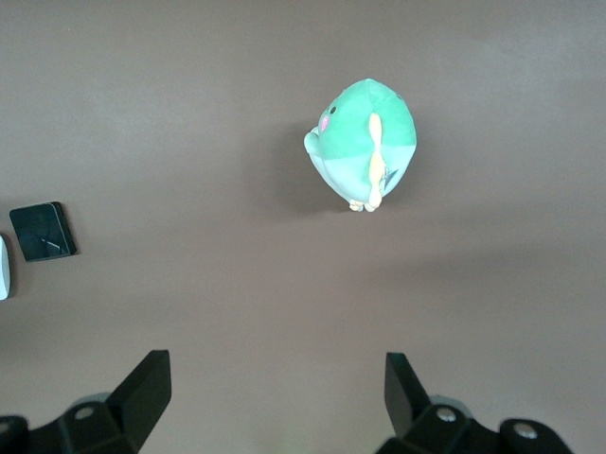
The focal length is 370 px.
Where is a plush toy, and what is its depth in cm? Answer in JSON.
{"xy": [361, 146], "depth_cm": 36.3}
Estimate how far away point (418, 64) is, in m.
0.513
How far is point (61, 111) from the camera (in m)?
0.527
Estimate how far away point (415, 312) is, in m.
0.591
